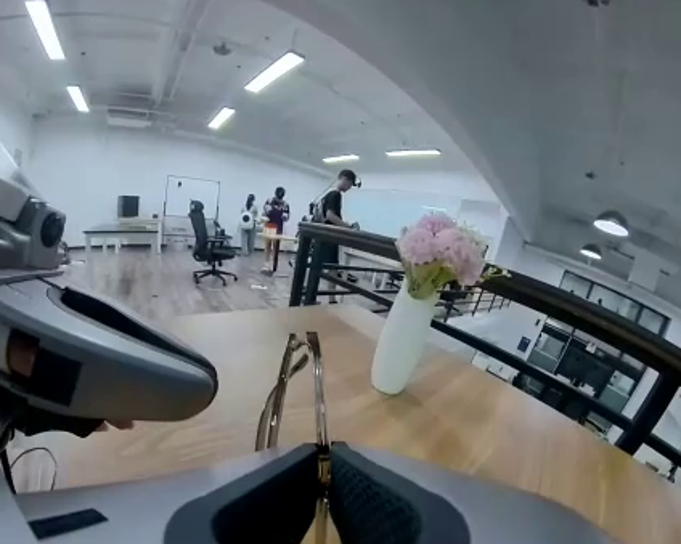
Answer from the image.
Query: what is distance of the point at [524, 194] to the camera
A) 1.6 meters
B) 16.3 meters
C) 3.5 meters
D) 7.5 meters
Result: C
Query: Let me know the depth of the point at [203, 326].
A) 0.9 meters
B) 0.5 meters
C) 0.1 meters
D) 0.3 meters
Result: B
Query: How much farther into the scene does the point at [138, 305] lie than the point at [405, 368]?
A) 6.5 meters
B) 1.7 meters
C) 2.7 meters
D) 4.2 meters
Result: B
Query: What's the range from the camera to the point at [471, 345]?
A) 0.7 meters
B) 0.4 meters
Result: A
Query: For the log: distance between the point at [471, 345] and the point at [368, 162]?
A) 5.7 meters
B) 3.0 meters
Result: A
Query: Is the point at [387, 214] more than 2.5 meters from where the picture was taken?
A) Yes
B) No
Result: A
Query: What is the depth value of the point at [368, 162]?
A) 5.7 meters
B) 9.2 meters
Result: A
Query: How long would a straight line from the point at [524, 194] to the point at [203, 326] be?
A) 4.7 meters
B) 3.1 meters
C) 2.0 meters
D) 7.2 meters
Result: A
